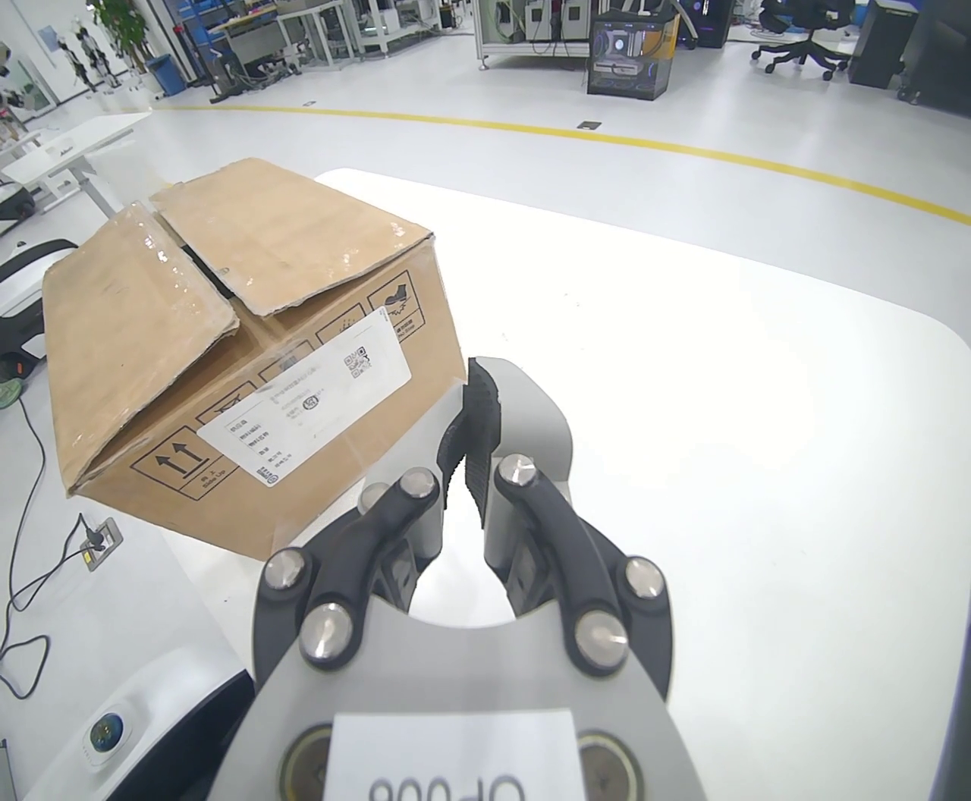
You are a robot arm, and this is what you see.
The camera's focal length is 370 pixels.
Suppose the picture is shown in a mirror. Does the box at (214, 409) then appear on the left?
No
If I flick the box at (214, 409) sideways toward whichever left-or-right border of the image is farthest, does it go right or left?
Right
